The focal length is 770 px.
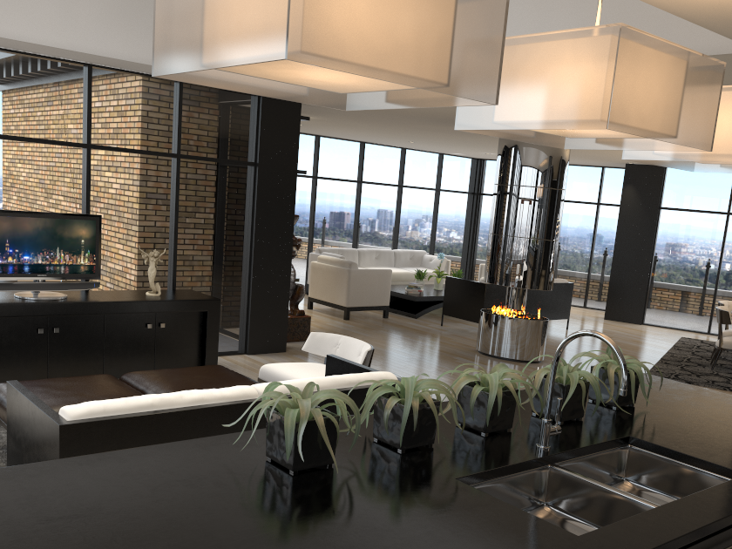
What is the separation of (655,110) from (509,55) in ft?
1.41

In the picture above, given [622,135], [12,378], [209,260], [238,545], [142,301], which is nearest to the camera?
[238,545]

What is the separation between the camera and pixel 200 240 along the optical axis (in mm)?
7966

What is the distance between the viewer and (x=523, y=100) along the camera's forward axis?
2.16 metres

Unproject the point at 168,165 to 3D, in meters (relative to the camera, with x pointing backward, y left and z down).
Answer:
(-7.66, 1.91, -1.05)

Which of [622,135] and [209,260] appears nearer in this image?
[622,135]

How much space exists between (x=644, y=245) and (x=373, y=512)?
12.4 m

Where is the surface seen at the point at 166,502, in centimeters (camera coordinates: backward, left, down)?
(-181, 48, 54)

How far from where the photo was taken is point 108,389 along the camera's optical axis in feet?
16.0

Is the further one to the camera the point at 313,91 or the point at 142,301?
the point at 142,301

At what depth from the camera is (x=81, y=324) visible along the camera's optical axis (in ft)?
21.7

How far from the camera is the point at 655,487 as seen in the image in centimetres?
258

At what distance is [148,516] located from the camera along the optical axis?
173 centimetres

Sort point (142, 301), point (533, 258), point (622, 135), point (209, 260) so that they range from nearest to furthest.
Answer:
point (622, 135)
point (142, 301)
point (209, 260)
point (533, 258)

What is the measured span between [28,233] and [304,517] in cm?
544

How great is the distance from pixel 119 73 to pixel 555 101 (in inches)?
237

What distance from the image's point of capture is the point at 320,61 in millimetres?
1396

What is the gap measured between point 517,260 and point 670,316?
17.8ft

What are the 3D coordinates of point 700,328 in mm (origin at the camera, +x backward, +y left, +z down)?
(-12898, -5705, 909)

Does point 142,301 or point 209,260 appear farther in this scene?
point 209,260

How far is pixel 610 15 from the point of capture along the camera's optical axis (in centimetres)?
475

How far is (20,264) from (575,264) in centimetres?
1110

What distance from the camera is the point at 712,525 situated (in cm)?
193
